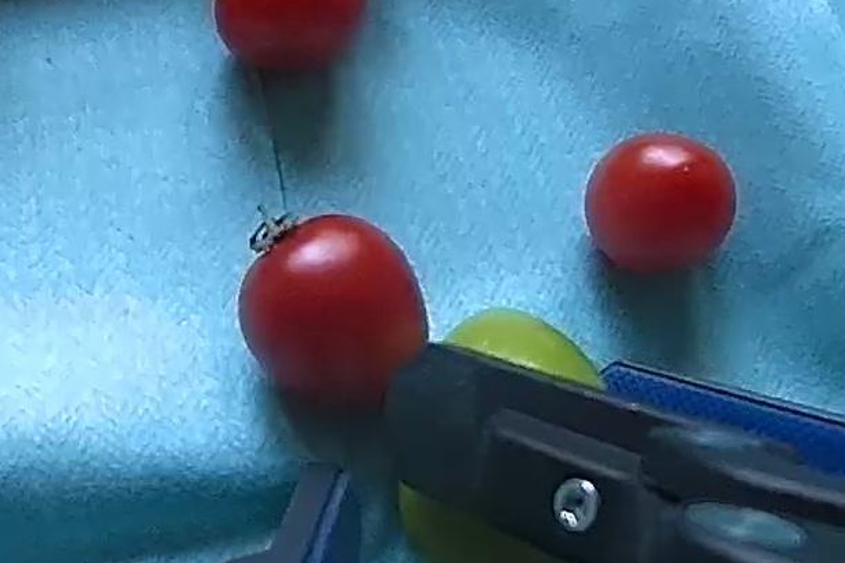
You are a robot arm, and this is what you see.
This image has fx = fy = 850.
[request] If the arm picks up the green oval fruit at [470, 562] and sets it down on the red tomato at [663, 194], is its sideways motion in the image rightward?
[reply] Yes
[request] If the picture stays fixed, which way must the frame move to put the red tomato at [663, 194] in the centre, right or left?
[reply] Right
